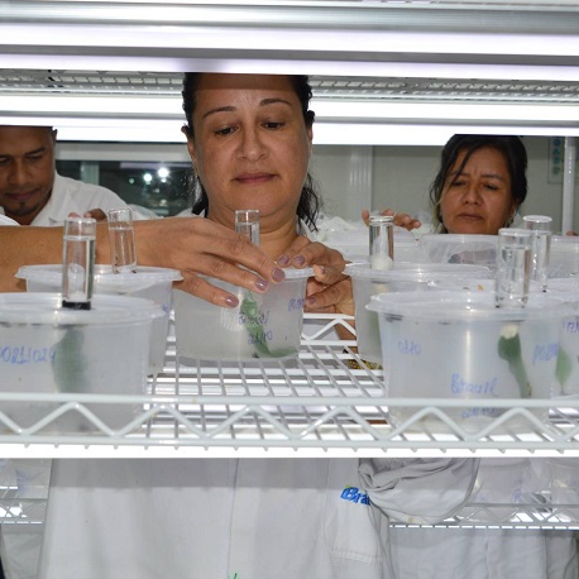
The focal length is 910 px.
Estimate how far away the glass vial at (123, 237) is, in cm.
89.3
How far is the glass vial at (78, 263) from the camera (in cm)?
71.7
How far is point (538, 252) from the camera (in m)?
0.82
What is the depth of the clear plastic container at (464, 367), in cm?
74.3
